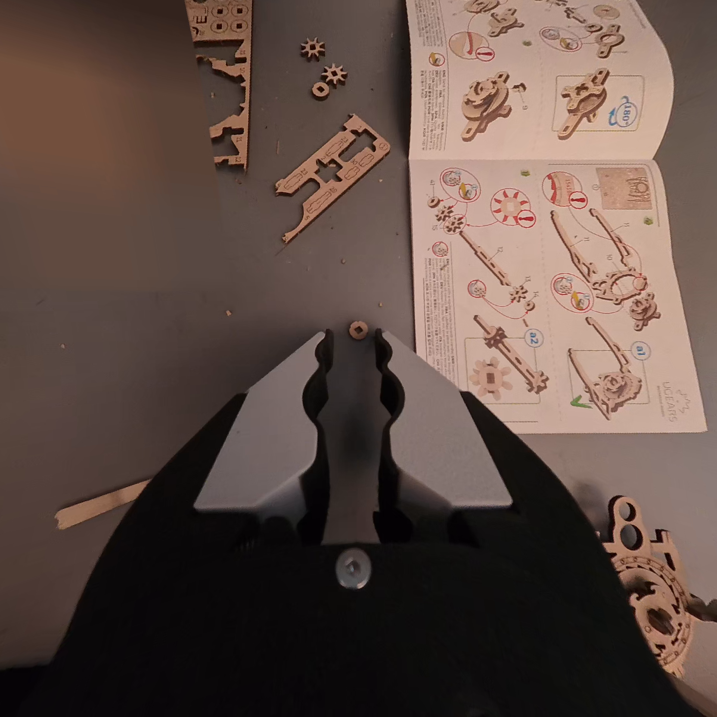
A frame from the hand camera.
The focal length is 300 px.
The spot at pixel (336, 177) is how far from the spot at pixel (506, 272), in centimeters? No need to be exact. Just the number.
11

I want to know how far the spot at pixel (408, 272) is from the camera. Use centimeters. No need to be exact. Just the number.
16

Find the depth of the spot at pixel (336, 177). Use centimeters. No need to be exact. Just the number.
17

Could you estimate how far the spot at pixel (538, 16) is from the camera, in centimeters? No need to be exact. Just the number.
18

